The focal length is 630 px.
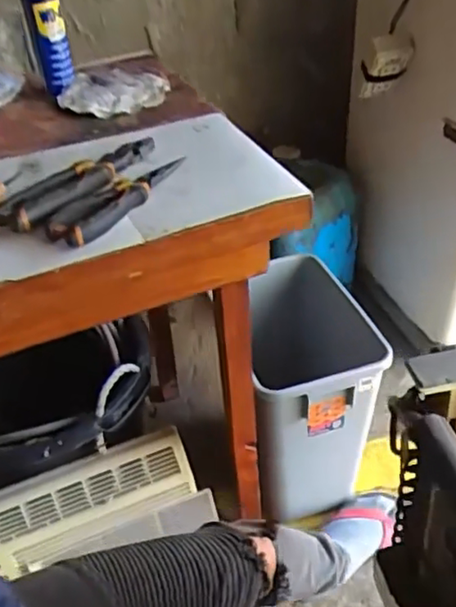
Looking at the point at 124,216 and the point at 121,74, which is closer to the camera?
the point at 124,216

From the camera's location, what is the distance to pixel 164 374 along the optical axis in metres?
1.43

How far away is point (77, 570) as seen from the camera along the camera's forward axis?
1.932 feet

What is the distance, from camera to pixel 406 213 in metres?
1.44

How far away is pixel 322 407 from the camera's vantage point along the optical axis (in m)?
0.97

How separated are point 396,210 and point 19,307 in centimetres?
103.6

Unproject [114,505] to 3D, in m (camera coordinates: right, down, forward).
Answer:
(-0.188, 0.332, 0.999)

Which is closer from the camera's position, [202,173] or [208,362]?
[202,173]

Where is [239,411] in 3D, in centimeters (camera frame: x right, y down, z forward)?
(1.7, 16.2, 92.1)

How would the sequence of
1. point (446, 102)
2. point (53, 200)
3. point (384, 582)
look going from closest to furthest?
point (384, 582)
point (53, 200)
point (446, 102)

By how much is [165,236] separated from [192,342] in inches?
37.09

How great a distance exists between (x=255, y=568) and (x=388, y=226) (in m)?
1.03

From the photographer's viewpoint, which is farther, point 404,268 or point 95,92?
point 404,268

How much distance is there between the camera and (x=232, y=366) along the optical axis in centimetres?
87.0

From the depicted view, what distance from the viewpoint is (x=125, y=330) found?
1087 mm

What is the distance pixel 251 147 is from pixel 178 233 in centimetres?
19.6

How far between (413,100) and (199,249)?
2.600 feet

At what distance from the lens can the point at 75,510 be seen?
38.67 inches

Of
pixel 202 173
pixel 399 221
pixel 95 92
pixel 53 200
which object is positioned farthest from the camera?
pixel 399 221

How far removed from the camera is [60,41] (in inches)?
35.95

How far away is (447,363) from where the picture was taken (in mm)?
445

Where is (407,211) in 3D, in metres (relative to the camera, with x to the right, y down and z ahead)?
(0.399, -0.203, 1.438)

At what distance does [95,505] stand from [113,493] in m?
0.03
